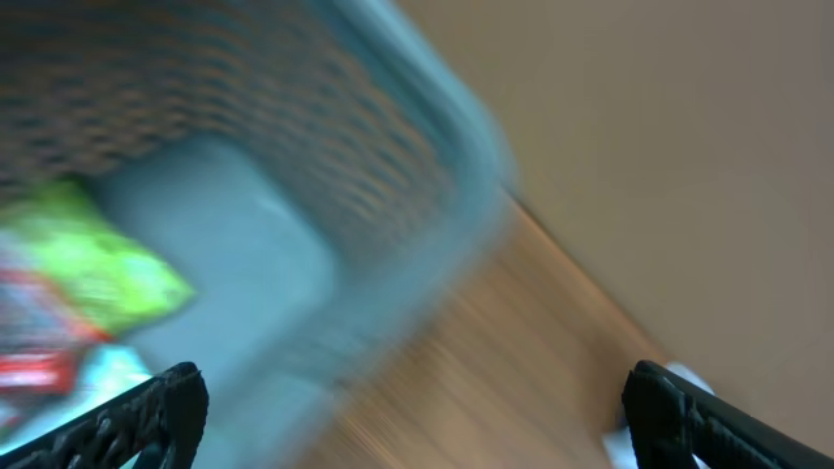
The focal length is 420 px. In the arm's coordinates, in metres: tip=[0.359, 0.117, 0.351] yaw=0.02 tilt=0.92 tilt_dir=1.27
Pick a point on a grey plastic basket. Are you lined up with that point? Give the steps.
Grey plastic basket: pixel (310, 80)
Spot straight below the gripper: (326, 398)
Gap right in the picture ≈ -0.020 m
Gap up in the picture ≈ 0.217 m
Picture right, in the arm's axes = (cos(yaw), sin(yaw)) = (cos(0.02), sin(0.02)) = (1.000, 0.020)
Picture up, in the arm's axes = (-sin(yaw), cos(yaw)) = (-0.020, 1.000)
Move = gap right × picture right + gap up × picture up = -0.020 × (1.000, 0.020) + 0.217 × (-0.020, 1.000) = (-0.024, 0.217) m
Target = tip + move = (0.359, 0.117) + (-0.024, 0.217) = (0.335, 0.334) m
Distance to move = √((-0.024)² + 0.217²) = 0.218 m
Lined up (within 0.02 m)? 0.218 ≥ 0.02, so no
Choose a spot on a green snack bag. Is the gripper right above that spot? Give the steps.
Green snack bag: pixel (123, 287)
Spot straight below the gripper: (326, 398)
Gap right in the picture ≈ -0.135 m
Gap up in the picture ≈ 0.089 m
Picture right, in the arm's axes = (cos(yaw), sin(yaw)) = (cos(0.02), sin(0.02)) = (1.000, 0.020)
Picture up, in the arm's axes = (-sin(yaw), cos(yaw)) = (-0.020, 1.000)
Move = gap right × picture right + gap up × picture up = -0.135 × (1.000, 0.020) + 0.089 × (-0.020, 1.000) = (-0.137, 0.086) m
Target = tip + move = (0.359, 0.117) + (-0.137, 0.086) = (0.222, 0.203) m
Distance to move = √((-0.137)² + 0.086²) = 0.162 m
Lined up (within 0.02 m)? 0.162 ≥ 0.02, so no
